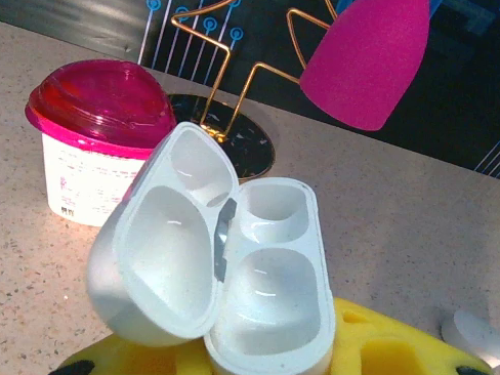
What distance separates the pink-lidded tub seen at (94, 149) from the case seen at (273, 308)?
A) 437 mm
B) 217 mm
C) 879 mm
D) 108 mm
B)
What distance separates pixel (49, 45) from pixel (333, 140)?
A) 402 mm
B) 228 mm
A)
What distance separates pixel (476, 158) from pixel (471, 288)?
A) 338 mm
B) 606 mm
A)
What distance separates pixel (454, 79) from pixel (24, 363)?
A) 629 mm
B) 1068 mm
A)
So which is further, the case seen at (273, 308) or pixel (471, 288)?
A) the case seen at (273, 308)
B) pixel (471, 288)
B)
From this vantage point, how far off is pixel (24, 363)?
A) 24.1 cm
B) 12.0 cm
A)
